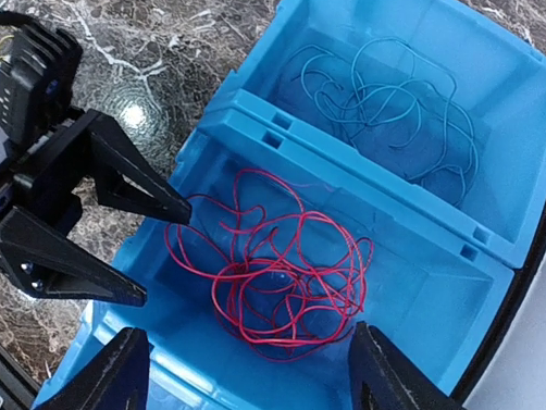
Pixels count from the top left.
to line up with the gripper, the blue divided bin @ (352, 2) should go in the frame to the left.
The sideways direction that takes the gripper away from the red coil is left.
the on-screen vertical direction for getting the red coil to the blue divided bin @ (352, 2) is up
